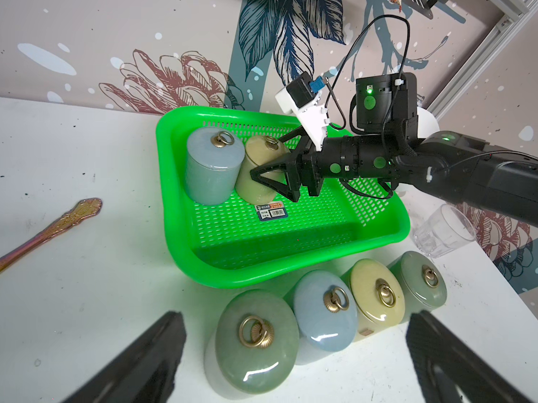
1. Identify whether the gold-purple utensil is left or right of the gripper in the image.
[A] left
[B] right
[A] left
2. Is the bright green basket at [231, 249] less than 70 cm from the gripper's fingertips?
[A] No
[B] Yes
[B] Yes
3. What is the forward (approach-axis) distance from the jaw tips to the gold-purple utensil?
[A] 4.2 cm
[B] 1.9 cm
[C] 20.3 cm
[D] 9.3 cm
[C] 20.3 cm
4. how much do we shift the wrist sideways to center the fingers on the grey tea canister at [214, 147]
[A] left: 11.5 cm
[B] right: 11.5 cm
[A] left: 11.5 cm
